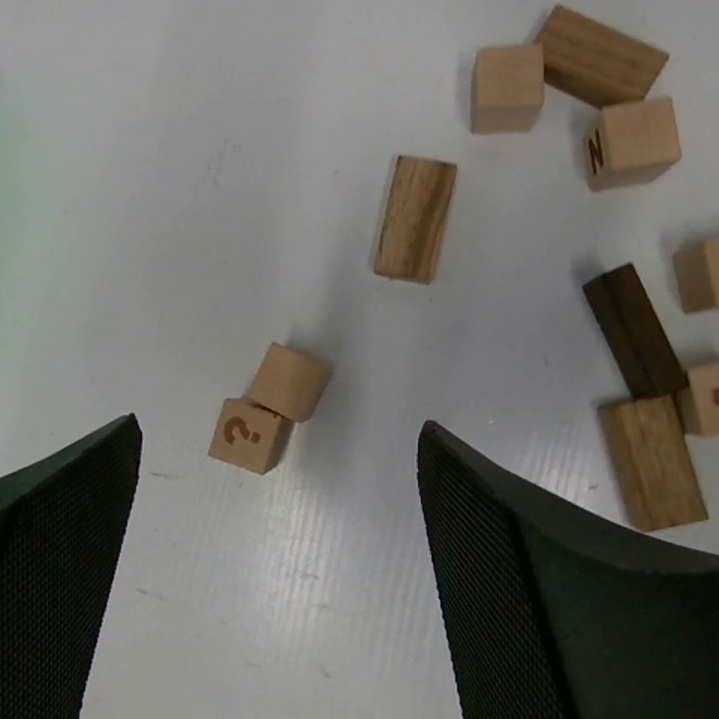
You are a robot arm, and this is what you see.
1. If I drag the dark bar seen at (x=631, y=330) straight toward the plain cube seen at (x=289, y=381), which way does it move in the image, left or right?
left
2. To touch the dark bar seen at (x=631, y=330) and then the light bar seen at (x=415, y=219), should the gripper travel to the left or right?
left
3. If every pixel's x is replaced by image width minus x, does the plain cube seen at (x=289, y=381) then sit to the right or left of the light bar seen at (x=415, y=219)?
right
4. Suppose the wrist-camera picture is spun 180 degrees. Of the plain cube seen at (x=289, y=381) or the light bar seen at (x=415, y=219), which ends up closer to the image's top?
the plain cube
